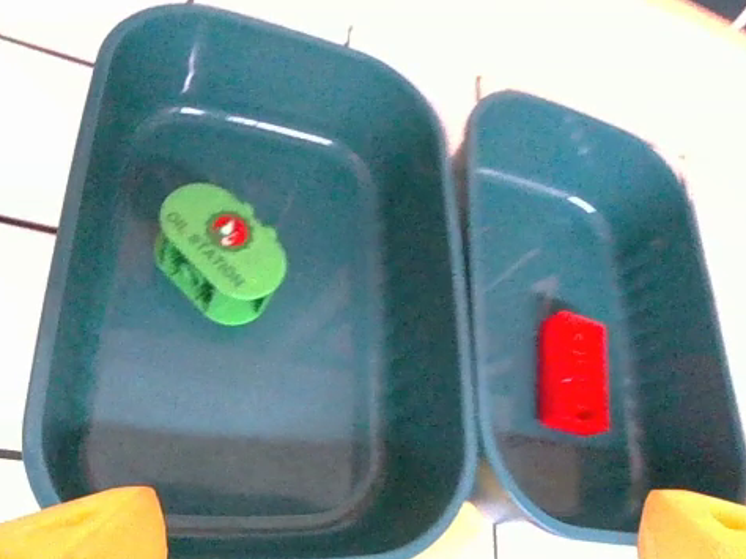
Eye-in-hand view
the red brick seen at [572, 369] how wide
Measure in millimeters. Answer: 40 mm
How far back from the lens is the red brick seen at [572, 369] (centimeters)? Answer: 35.0 cm
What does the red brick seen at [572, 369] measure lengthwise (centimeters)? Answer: 6.9 cm
